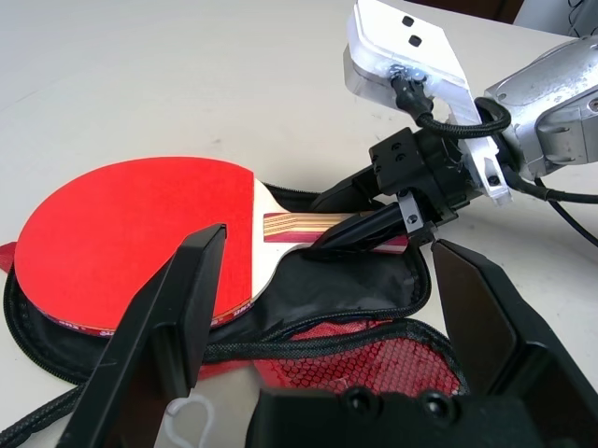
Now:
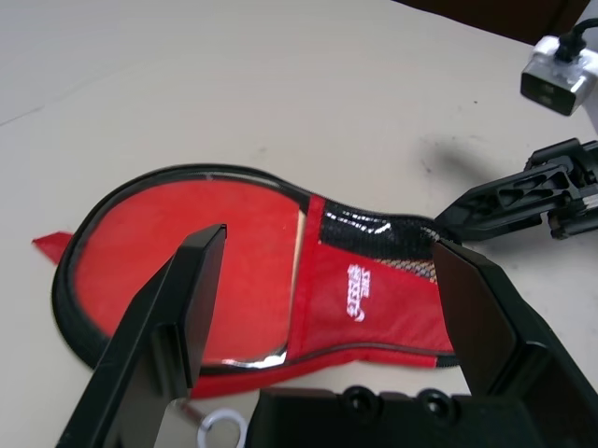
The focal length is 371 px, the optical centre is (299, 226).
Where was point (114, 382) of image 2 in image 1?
on the gripper
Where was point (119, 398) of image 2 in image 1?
on the gripper
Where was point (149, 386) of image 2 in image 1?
on the gripper
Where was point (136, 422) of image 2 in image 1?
on the gripper
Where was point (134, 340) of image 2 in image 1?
on the gripper
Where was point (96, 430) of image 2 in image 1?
on the gripper
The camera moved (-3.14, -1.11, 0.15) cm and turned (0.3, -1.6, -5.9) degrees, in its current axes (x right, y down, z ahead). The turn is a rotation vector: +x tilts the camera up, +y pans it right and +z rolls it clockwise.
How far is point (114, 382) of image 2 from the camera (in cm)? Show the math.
Same point in image 1: it moves with the camera, so can't triangulate
Depth by eye: about 6.4 cm
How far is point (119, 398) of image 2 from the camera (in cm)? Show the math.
Same point in image 1: it moves with the camera, so can't triangulate
Depth by eye: about 6.2 cm
